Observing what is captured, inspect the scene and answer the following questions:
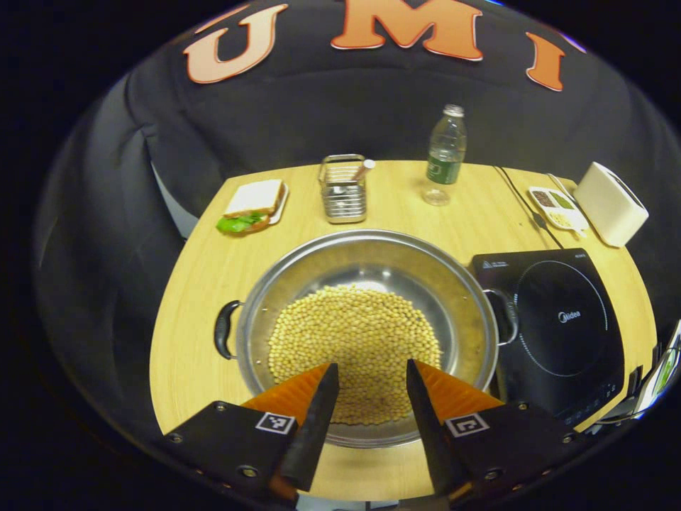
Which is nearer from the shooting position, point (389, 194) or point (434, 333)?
point (434, 333)

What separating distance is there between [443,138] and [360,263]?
279mm

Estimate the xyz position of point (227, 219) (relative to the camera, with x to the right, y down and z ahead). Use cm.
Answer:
(-23.7, -8.3, 42.5)

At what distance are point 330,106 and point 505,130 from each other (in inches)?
18.58

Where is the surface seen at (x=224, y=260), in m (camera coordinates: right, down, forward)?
(-0.227, 0.009, 0.402)

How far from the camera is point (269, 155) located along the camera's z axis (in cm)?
58.1

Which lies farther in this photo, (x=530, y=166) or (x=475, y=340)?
(x=530, y=166)

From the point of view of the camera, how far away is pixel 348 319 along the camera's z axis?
0.278 m

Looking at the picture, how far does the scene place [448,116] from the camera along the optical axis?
0.916ft

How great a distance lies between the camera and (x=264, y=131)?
50.0 centimetres

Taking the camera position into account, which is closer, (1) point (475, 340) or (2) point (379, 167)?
(1) point (475, 340)

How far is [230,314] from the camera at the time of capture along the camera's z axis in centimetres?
26.2

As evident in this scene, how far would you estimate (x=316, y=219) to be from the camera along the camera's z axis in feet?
1.448

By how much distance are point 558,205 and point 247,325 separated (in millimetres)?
699

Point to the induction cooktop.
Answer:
(559, 319)

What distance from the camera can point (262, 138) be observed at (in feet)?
1.710

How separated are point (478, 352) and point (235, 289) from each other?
0.370 metres

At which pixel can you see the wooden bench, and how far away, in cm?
(194, 284), 37.2 cm

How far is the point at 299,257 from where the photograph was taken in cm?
28.2
